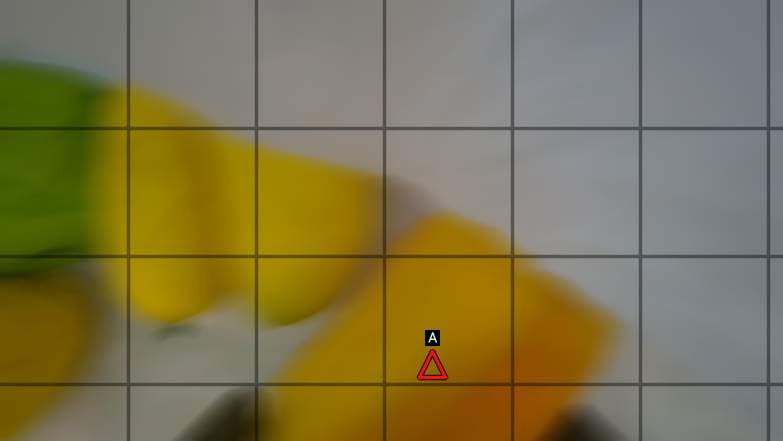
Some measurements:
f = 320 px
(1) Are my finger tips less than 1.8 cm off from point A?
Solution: no
